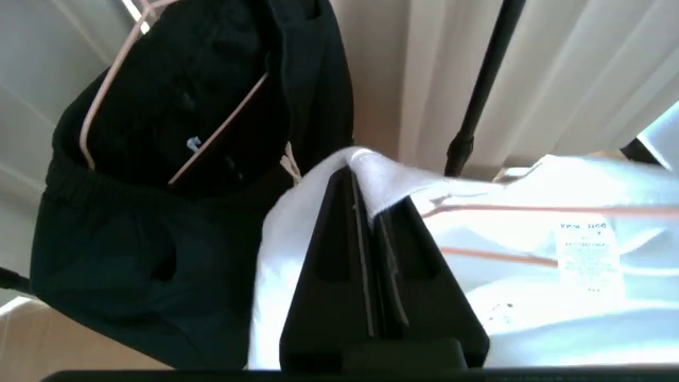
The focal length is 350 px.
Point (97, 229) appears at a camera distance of 11 inches.
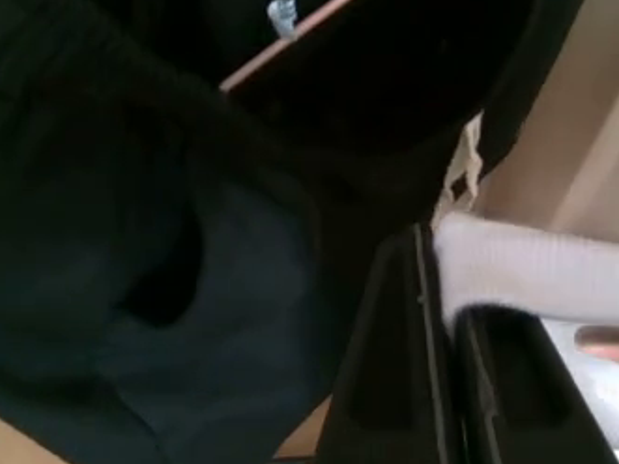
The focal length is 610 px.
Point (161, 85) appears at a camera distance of 7 inches.
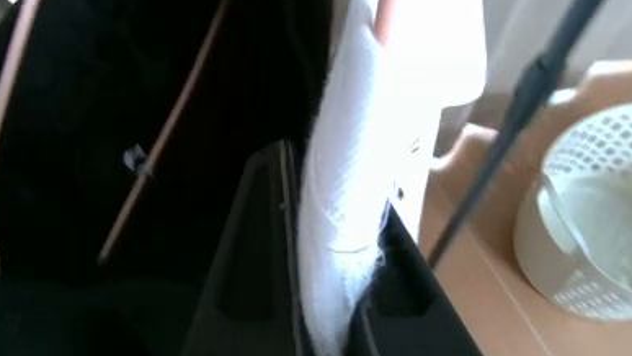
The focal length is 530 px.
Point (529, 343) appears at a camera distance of 46 inches.
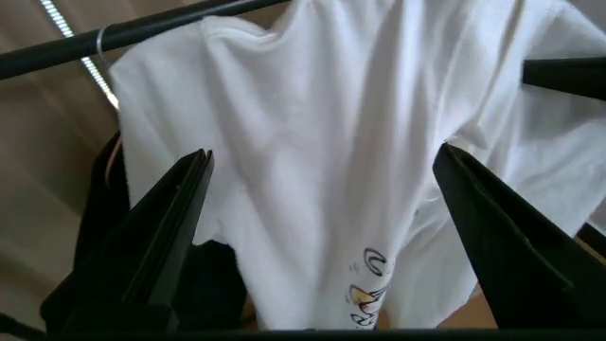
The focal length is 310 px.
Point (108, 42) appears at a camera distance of 11 inches.
